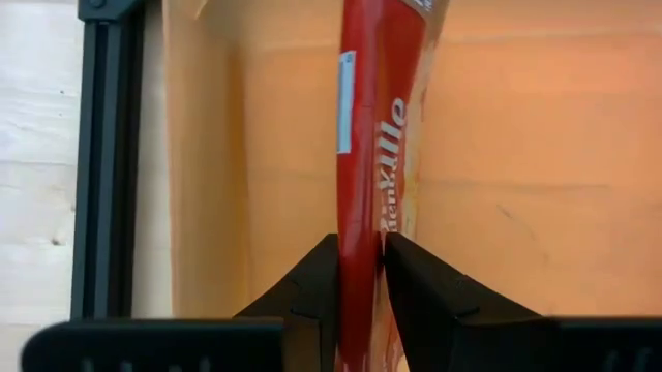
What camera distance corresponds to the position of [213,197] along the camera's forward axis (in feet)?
0.592

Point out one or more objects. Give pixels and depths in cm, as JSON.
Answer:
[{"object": "red popcorn bag", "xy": [374, 134], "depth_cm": 8.5}]

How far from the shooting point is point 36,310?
0.186 m

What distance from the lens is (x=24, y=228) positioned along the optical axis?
189 mm

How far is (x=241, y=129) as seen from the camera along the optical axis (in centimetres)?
18.5

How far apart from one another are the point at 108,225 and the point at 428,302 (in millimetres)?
177

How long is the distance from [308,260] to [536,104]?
164 millimetres

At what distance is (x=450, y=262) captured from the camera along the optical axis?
0.591 feet

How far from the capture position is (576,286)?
0.178m

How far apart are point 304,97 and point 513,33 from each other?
118 mm

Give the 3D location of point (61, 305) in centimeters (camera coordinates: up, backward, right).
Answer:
(-6.6, -18.7, -15.4)

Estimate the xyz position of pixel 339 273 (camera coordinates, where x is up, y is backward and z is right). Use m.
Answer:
(-0.021, -0.082, 0.001)

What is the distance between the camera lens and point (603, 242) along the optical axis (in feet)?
0.581

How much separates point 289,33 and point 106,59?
98 mm

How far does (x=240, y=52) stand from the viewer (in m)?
0.185
